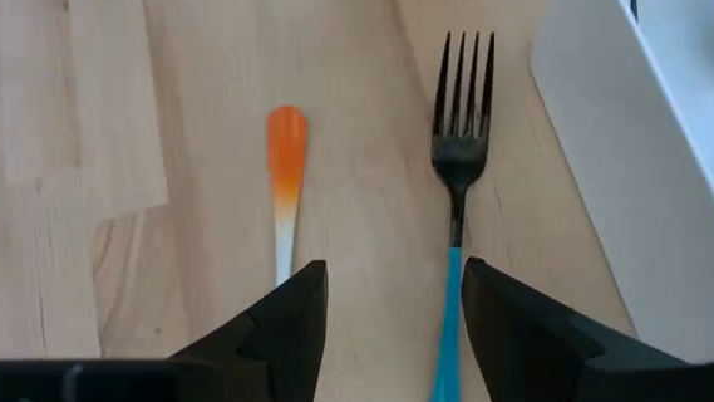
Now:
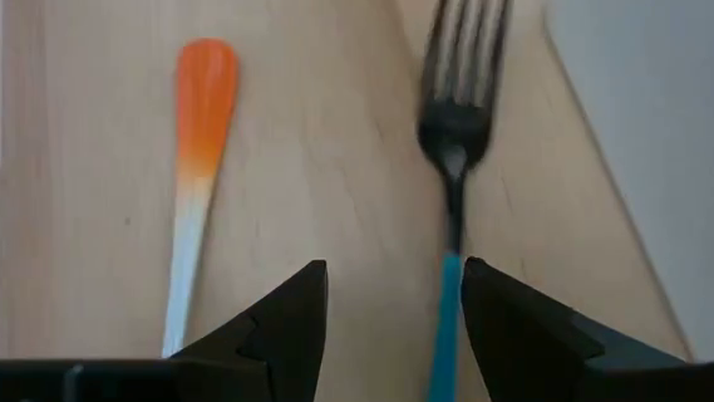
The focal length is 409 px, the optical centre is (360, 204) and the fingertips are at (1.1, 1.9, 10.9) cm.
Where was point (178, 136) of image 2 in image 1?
[271, 174]
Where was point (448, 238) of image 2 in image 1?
[453, 237]
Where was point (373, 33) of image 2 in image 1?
[398, 88]
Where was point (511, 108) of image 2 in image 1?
[502, 136]
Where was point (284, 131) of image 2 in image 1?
[341, 166]
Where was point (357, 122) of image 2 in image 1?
[389, 156]
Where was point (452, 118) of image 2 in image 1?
[457, 149]
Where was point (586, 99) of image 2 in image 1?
[561, 124]
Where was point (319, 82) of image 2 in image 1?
[362, 129]
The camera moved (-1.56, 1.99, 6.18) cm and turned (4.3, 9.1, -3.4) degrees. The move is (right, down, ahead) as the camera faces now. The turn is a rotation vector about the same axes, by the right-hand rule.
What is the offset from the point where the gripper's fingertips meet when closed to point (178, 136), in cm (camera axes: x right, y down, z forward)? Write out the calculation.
In image 1: (271, 174)
Lens distortion: small
With the camera's turn undone = (271, 174) rotated by (-4.3, -9.1, 3.4) degrees = (201, 197)
Shift in y = 197 - 136 = 61 px
Pixels from centre = 197 - 204 = -7 px
Depth = (focal length * move down - pixels from centre * move ahead) / shift = (409 * 1.99 - (-7) * 6.18) / 61 = (813.91 - (-43.26)) / 61 = 857.17 / 61 = 14.1 cm
Right of the camera = (x - centre x) * depth / focal length = (178 - 360) * 14.1 / 409 = -6.3 cm
Down from the camera = (y - centre y) * depth / focal length = (136 - 204) * 14.1 / 409 = -2.3 cm
From the fingertips = (right, down, depth) - fingertips = (-6.3, -2.3, 14.1) - (1.1, 1.9, 10.9) = (-7.4, -4.2, 3.2) cm
Between the fingers? no
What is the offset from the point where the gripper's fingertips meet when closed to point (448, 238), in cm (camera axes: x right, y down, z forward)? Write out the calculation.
In image 1: (453, 237)
Lens distortion: small
With the camera's turn undone = (453, 237) rotated by (-4.3, -9.1, 3.4) degrees = (384, 271)
Shift in x = 384 - 448 = -64 px
Pixels from centre = 384 - 360 = 24 px
Depth = (focal length * move right - pixels from centre * move ahead) / shift = (409 * (-1.56) - 24 * 6.18) / (-64) = (-638.04 - 148.32) / (-64) = -786.36 / (-64) = 12.3 cm
Right of the camera = (x - centre x) * depth / focal length = (448 - 360) * 12.3 / 409 = 2.6 cm
Down from the camera = (y - centre y) * depth / focal length = (238 - 204) * 12.3 / 409 = 1.0 cm
From the fingertips = (right, down, depth) - fingertips = (2.6, 1.0, 12.3) - (1.1, 1.9, 10.9) = (1.5, -0.9, 1.4) cm
Between the fingers? no
